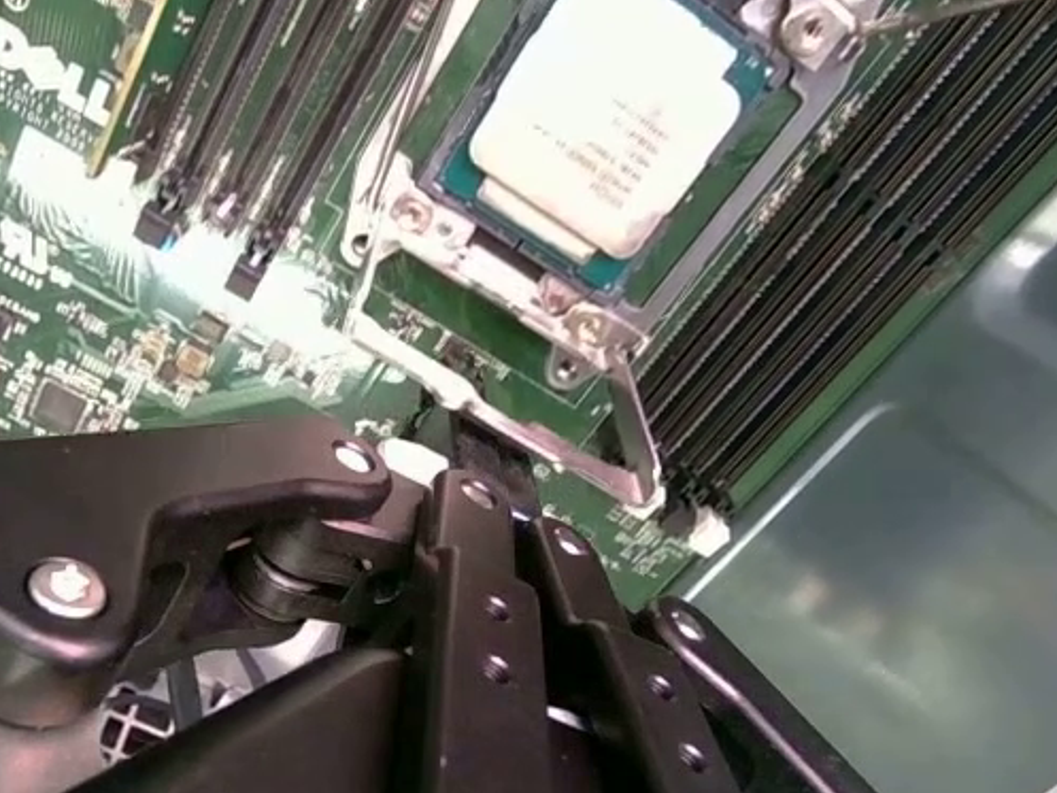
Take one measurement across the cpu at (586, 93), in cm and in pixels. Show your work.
Real span ≈ 4.4 cm
Edge pixels: (524, 51), (701, 172)
Span in the image = √((701 − 524)² + (172 − 51)²) = 214 px
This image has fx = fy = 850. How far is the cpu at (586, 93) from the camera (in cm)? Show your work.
Depth = focal length × real span ÷ span in the image = 850 × 4.4 ÷ 214 = 17.5 cm
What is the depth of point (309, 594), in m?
0.115
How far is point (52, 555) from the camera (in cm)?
7.5
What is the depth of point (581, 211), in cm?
17.6
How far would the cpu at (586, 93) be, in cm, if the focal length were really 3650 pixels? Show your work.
Depth = focal length × real span ÷ span in the image = 3650 × 4.4 ÷ 214 = 75.0 cm
